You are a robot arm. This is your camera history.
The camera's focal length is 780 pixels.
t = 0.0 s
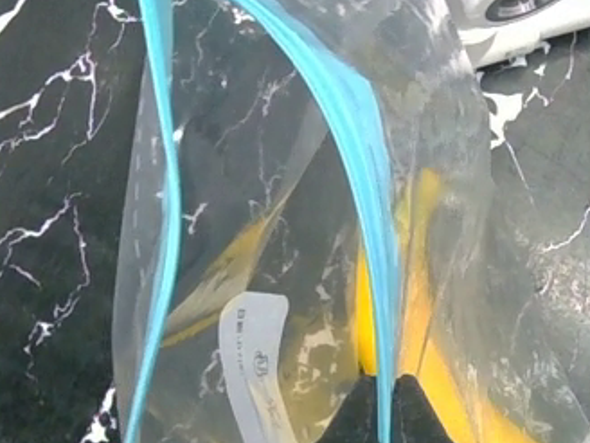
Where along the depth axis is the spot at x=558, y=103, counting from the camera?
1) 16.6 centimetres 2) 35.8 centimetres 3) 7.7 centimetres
2)

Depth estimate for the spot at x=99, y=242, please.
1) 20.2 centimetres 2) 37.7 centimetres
2)

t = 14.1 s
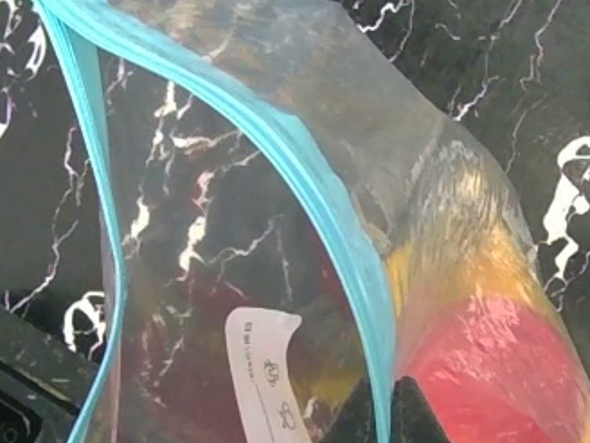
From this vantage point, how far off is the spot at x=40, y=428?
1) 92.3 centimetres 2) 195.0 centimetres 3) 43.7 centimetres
3)

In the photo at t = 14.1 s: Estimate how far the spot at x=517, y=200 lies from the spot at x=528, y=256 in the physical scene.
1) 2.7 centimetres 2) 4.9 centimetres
1)

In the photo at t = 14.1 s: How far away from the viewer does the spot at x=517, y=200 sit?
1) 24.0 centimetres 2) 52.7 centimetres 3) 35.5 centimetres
3)

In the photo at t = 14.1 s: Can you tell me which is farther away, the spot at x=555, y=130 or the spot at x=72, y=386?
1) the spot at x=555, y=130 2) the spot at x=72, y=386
2)

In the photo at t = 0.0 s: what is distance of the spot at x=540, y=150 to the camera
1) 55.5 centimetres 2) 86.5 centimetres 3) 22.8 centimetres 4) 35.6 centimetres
4)

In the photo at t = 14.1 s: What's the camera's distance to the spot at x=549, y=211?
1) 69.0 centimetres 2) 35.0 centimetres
2)

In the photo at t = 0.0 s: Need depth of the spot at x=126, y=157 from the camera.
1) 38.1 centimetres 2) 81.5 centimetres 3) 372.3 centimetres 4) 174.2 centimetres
1)

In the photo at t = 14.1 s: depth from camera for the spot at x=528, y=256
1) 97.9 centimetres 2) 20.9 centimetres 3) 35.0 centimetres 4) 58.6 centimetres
3)

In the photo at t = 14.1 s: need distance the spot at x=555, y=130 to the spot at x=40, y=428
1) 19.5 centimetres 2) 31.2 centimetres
2)

